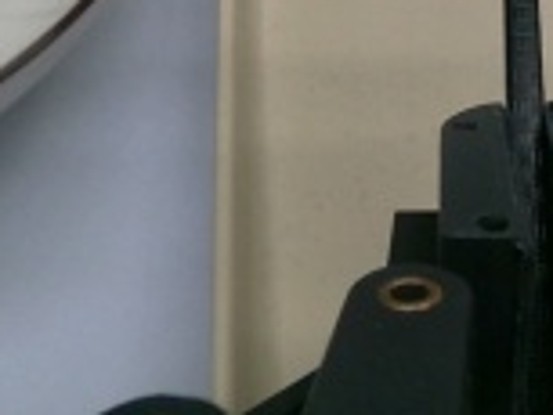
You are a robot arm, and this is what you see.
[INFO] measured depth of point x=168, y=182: 15 cm.
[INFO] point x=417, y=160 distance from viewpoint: 15 cm.
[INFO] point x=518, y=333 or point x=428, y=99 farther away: Point x=428, y=99.
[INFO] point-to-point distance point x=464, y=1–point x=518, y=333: 12 cm.
